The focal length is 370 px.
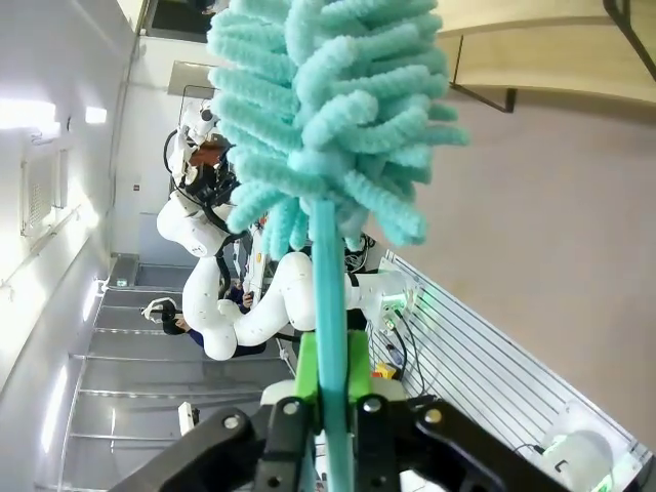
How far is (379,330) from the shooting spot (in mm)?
1256

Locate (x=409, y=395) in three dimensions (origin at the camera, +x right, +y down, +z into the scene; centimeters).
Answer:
(26.1, 45.6, 112.0)

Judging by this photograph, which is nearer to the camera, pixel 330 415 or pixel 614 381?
pixel 330 415

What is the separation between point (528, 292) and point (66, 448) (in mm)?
3909

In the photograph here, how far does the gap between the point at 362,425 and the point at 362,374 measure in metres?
0.024

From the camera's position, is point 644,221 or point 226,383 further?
point 226,383

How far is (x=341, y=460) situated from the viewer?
0.365ft

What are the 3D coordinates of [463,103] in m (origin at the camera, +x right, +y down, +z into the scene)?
(0.312, -0.348, 0.769)

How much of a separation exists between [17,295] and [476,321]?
119.85 inches

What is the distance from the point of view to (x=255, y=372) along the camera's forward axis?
4555 millimetres

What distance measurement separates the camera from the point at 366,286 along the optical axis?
1.134 metres

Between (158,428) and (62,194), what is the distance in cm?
259.8

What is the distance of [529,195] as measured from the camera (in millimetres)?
615

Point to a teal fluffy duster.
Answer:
[328,92]

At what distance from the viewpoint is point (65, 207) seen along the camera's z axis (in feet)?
10.513

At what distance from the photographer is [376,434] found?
0.090 m

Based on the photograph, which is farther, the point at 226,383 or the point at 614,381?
the point at 226,383

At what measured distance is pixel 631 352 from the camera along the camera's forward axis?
0.408m
